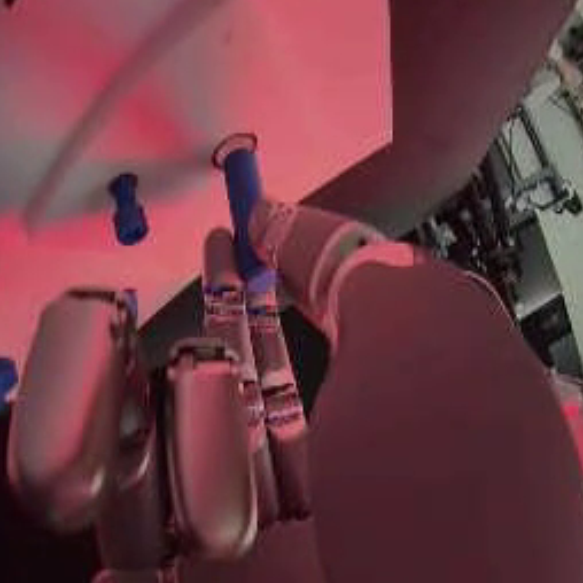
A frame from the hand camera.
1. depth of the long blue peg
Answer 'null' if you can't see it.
Roughly 12.9 cm
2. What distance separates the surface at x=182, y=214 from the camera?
Roughly 16.6 cm
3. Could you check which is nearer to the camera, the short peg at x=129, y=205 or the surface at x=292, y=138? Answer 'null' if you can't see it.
The short peg at x=129, y=205
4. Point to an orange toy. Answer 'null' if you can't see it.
null
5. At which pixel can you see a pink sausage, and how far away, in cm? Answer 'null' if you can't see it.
null
